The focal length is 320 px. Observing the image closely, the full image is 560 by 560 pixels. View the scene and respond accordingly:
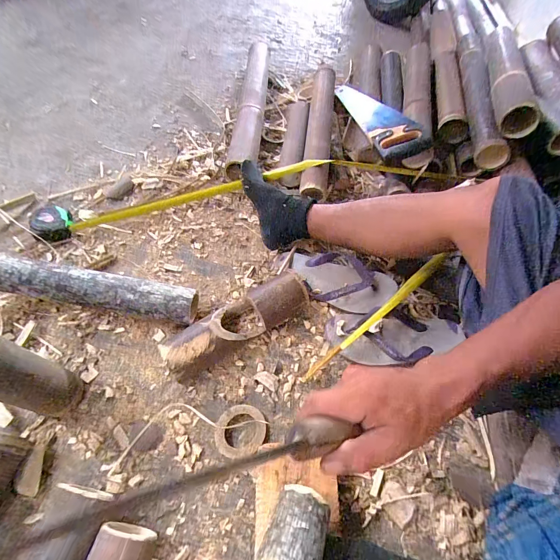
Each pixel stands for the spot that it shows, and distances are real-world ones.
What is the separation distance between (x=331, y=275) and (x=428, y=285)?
0.632ft

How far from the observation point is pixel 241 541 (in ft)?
1.478

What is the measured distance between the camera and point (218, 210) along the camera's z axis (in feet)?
2.573

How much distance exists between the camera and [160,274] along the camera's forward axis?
680 mm

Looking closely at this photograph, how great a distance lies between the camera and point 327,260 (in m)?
0.695

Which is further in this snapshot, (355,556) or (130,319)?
(130,319)

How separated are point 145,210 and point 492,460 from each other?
32.12 inches

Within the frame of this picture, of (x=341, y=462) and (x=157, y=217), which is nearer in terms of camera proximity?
(x=341, y=462)

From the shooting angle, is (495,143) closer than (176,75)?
Yes

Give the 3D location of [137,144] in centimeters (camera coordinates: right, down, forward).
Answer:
(-38.8, -36.9, 87.9)

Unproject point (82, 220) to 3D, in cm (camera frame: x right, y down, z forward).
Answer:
(-44.8, -13.5, 73.5)

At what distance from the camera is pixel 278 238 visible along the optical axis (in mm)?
712

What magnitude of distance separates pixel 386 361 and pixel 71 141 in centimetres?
96.2

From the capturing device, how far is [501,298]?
1.620ft

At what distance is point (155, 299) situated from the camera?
57.2cm

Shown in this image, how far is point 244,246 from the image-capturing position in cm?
73.1

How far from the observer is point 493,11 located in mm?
1269

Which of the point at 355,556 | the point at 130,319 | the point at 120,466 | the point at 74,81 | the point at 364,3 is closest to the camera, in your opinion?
the point at 355,556

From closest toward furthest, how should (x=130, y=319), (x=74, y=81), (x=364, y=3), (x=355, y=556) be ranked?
(x=355, y=556) → (x=130, y=319) → (x=74, y=81) → (x=364, y=3)

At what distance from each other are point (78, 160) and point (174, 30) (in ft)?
2.157

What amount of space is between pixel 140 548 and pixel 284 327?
374mm

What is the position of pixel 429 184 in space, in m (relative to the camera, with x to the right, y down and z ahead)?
(0.360, -0.230, 0.777)

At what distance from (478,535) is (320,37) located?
154.9cm
